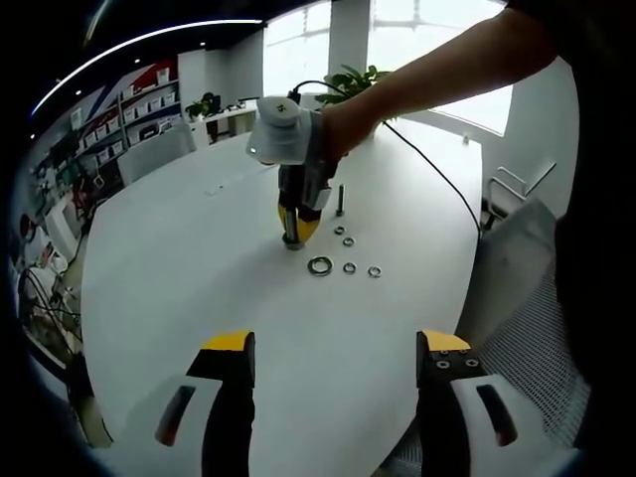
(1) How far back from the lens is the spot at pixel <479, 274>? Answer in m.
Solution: approx. 0.296 m
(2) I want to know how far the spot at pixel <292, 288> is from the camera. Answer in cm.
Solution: approx. 26.8 cm
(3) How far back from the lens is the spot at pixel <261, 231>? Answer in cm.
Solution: approx. 35.6 cm
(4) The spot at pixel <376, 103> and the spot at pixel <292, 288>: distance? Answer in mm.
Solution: approx. 251 mm
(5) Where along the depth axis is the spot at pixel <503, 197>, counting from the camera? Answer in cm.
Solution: approx. 113.4 cm
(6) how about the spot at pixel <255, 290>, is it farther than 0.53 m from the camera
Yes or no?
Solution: no
